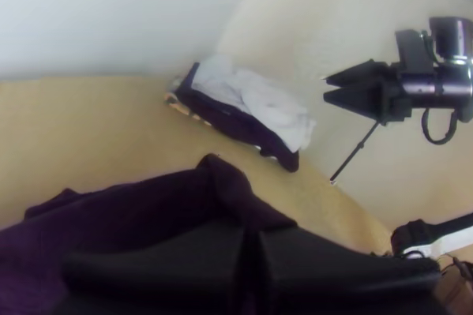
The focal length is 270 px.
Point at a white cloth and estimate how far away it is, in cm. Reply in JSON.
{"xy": [230, 84], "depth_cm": 53.9}
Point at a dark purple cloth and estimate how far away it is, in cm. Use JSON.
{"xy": [225, 117], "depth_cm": 55.6}
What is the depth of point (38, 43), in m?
0.467
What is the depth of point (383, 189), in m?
1.573
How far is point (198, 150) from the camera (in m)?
0.483
